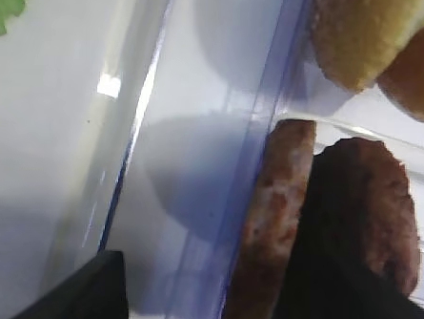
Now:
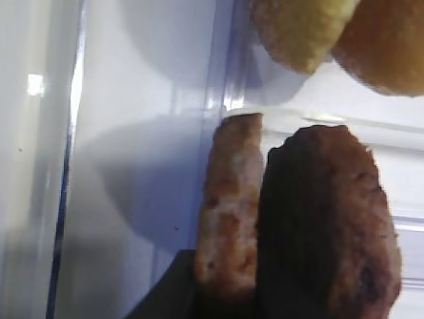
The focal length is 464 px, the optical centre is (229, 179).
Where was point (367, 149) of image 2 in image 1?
[400, 163]
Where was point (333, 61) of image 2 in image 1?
[375, 86]
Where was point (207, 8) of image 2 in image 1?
[269, 24]
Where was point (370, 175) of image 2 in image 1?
[401, 184]
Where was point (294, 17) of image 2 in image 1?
[354, 41]
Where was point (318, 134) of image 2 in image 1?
[359, 144]
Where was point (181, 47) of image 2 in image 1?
[241, 55]
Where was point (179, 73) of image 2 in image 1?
[236, 77]
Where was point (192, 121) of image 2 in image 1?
[240, 122]
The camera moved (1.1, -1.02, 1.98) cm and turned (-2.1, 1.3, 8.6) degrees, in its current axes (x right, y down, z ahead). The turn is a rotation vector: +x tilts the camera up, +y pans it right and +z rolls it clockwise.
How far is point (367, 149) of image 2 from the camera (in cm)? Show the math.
In image 1: (400, 163)
Lens distortion: small
Without the rotation = (400, 163) rotated by (2.1, -1.3, -8.6) degrees = (383, 122)
Parallax in y = 122 - 149 = -27 px
Pixels from centre = 122 - 179 = -57 px
Depth = (focal length × move down - pixels from centre × move ahead) / parallax = (464 × (-1.02) - (-57) × 1.98) / (-27) = (-473.28 - (-112.86)) / (-27) = -360.42 / (-27) = 13.3 cm
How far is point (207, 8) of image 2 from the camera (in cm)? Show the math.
In image 1: (269, 24)
Lens distortion: small
Without the rotation = (269, 24) rotated by (2.1, -1.3, -8.6) degrees = (234, 2)
Parallax in x = 234 - 207 = 27 px
Pixels from centre = 234 - 229 = 5 px
Depth = (focal length × move right - pixels from centre × move ahead) / parallax = (464 × 1.1 - 5 × 1.98) / 27 = (510.4 - 9.9) / 27 = 500.5 / 27 = 18.5 cm
